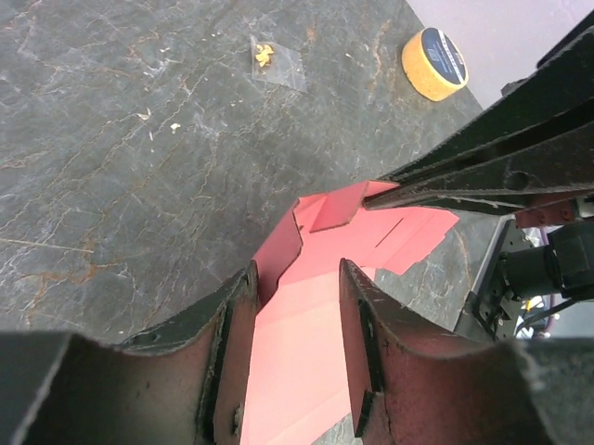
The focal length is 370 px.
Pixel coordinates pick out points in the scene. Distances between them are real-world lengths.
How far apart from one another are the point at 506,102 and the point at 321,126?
0.270 m

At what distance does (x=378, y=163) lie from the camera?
433 millimetres

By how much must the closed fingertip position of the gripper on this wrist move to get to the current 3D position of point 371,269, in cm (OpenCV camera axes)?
(6.4, 2.2, 17.7)

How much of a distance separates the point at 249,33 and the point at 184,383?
395mm

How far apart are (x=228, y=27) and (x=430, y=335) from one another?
0.382 meters

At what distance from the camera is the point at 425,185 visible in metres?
0.175

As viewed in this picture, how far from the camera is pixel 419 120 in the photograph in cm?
50.9

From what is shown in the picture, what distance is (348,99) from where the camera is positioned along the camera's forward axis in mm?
438

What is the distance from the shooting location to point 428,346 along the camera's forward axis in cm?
6.9

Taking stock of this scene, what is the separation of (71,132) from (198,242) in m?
0.119

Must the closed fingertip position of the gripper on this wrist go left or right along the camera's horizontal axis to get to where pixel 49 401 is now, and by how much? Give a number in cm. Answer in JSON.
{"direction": "left", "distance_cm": 2.2}

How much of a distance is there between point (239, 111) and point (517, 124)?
0.259 meters

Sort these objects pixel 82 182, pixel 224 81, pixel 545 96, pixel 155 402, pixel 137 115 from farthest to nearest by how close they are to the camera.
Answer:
pixel 224 81, pixel 137 115, pixel 82 182, pixel 545 96, pixel 155 402

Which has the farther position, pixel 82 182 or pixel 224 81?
pixel 224 81

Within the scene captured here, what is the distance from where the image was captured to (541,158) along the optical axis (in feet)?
0.440

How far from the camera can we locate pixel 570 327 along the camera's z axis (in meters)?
0.560

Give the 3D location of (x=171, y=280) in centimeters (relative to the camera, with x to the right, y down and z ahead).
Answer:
(-9.6, 4.2, 26.6)

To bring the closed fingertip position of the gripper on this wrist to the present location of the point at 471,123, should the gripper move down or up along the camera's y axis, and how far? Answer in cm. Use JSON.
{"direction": "up", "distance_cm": 6.3}

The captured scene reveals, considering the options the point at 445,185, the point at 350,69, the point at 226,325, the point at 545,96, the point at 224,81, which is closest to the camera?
the point at 226,325

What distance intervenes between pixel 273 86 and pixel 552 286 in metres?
0.405

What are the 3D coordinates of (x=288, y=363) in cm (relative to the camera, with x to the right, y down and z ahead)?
(-1.1, 10.9, 28.2)

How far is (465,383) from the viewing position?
0.043 m

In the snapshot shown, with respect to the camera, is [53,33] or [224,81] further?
[224,81]

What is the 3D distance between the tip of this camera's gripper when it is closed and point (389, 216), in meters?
0.120

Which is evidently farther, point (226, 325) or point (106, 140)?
point (106, 140)

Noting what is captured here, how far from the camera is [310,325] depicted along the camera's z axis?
11.85 inches

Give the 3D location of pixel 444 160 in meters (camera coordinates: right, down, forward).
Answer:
(0.065, -0.029, 0.168)
